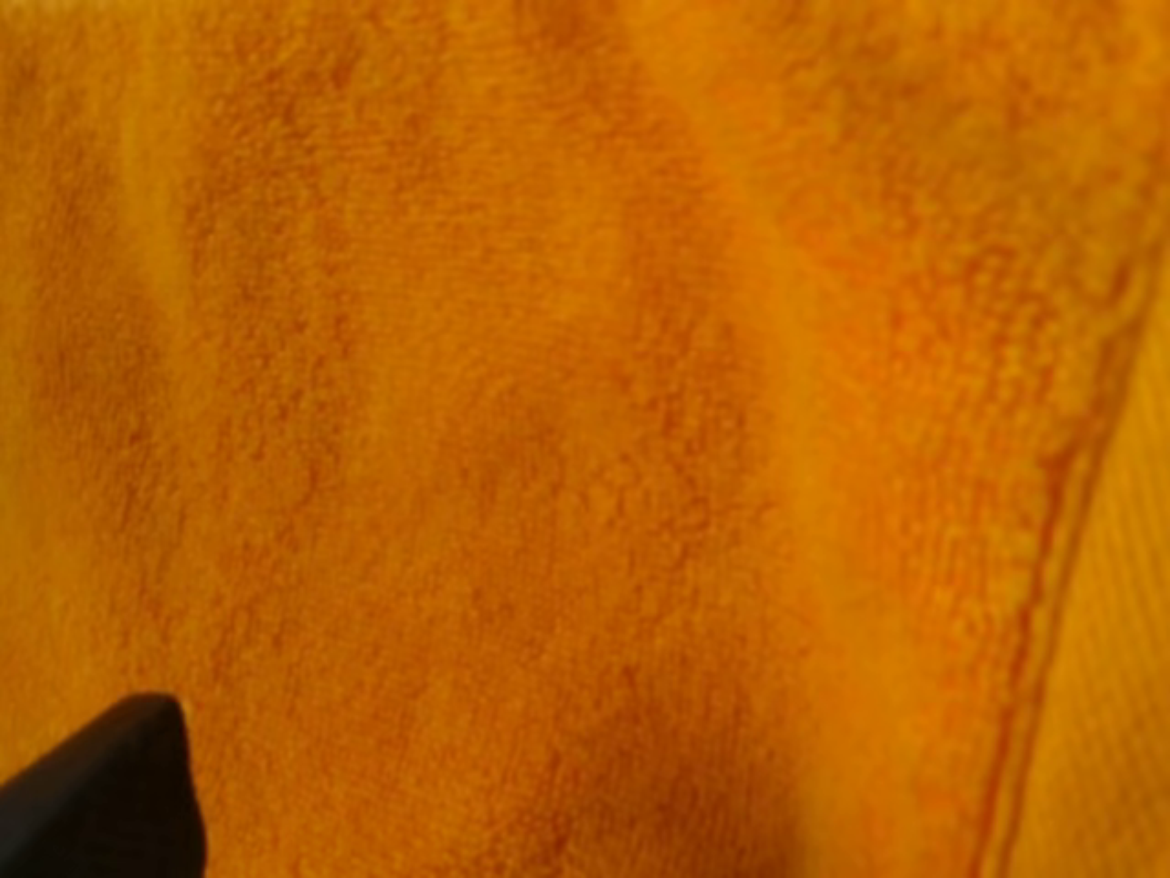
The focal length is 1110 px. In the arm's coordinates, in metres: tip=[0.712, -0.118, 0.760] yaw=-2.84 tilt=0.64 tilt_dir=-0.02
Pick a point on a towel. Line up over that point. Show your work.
Towel: pixel (379, 342)
Spot straight below the gripper: (701, 655)
Offset right in the image ≈ -0.055 m
Offset up in the image ≈ 0.034 m
Image right, in the arm's axes = (cos(yaw), sin(yaw)) = (cos(-2.84), sin(-2.84)) = (-0.955, -0.297)
Image up, in the arm's axes = (-sin(yaw), cos(yaw)) = (0.297, -0.955)
Move = offset right · image right + offset up · image up = -0.055 · (-0.955, -0.297) + 0.034 · (0.297, -0.955) = (0.063, -0.016) m
Target = tip + move = (0.712, -0.118) + (0.063, -0.016) = (0.775, -0.134) m
Length of the move = √(0.063² + (-0.016)²) = 0.065 m
Lined up already (within 0.02 m)? 0.065 ≥ 0.02, so no
